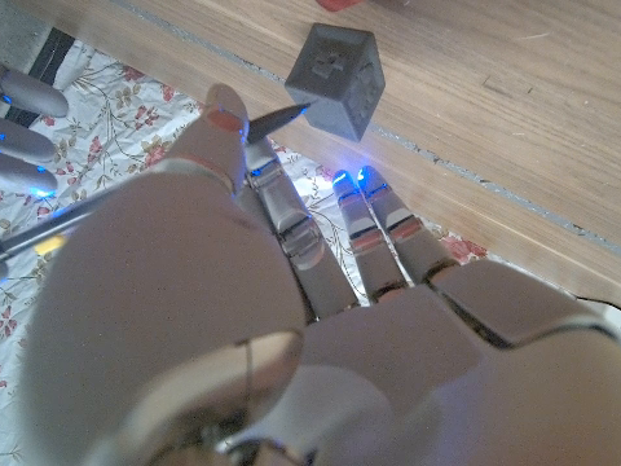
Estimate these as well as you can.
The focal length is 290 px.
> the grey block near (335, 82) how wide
Approximately 72mm.
